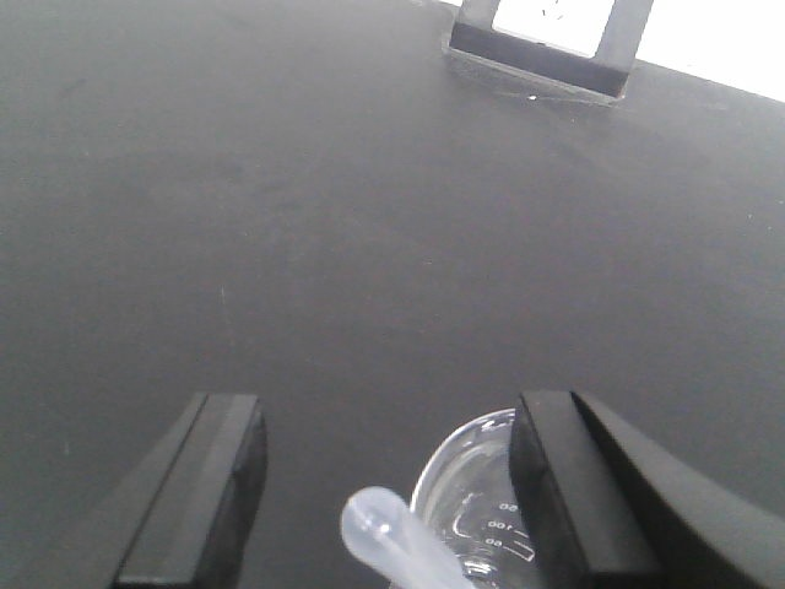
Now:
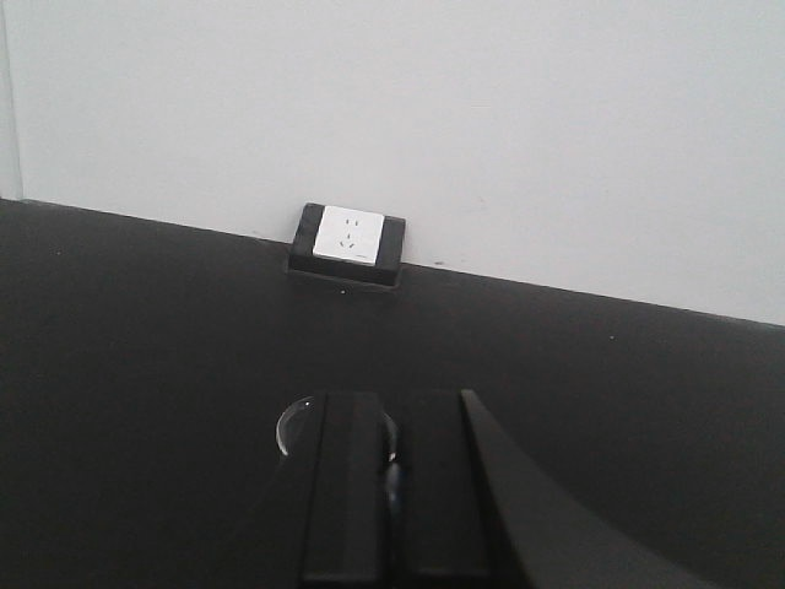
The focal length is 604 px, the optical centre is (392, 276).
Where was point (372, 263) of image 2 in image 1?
[589, 53]
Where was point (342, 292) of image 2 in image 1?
[532, 98]
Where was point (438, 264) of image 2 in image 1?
[691, 67]
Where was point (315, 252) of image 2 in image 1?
[498, 23]
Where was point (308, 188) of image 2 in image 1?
out of view
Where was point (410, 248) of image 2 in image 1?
[651, 34]
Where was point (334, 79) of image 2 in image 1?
out of view
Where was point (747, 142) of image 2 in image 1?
out of view
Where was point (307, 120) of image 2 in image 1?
out of view
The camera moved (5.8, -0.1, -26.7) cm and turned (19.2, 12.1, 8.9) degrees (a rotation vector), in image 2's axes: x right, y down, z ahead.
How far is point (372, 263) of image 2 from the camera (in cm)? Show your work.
Match in image 1: (589, 53)
Lens distortion: small
Corrected for the turn = (589, 53) rotated by (-19.2, -12.1, -8.9) degrees = (429, 254)
Disparity in x = 429 - 372 = 57 px
Pixels from centre = 429 - 392 = 37 px
Depth = (focal length * move right - pixels from centre * move ahead) / disparity = (604 * 5.8 - 37 * (-26.7)) / 57 = (3503.2 - (-987.9)) / 57 = 4491.1 / 57 = 78.8 cm
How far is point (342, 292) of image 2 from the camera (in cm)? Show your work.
Match in image 1: (532, 98)
Lens distortion: small
Corrected for the turn = (532, 98) rotated by (-19.2, -12.1, -8.9) degrees = (386, 298)
Disparity in x = 386 - 342 = 44 px
Pixels from centre = 386 - 392 = -6 px
Depth = (focal length * move right - pixels from centre * move ahead) / disparity = (604 * 5.8 - (-6) * (-26.7)) / 44 = (3503.2 - 160.2) / 44 = 3343 / 44 = 76.0 cm
